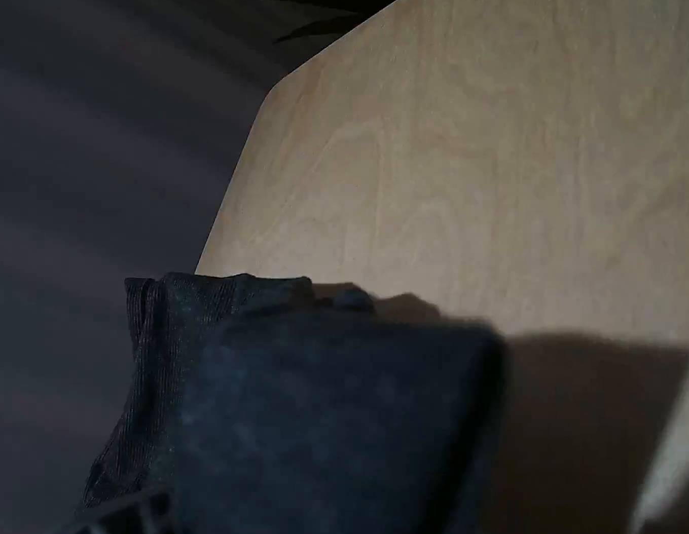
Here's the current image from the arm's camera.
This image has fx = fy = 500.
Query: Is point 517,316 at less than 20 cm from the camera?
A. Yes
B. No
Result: A
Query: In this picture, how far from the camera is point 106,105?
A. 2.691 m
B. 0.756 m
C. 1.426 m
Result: B
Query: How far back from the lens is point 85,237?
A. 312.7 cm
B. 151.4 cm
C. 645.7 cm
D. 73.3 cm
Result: D
